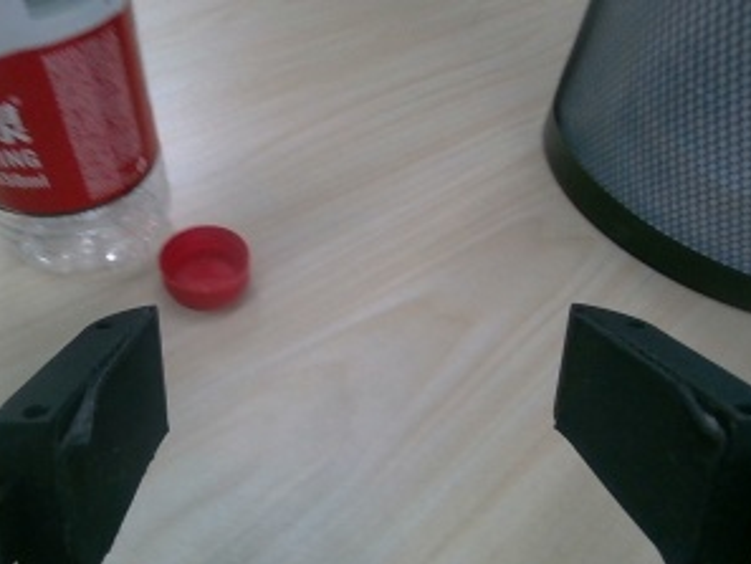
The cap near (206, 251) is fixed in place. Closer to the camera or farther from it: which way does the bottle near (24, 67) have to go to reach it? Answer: Farther
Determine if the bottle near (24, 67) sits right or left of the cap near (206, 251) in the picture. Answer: Left
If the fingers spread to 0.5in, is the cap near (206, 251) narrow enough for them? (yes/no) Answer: No
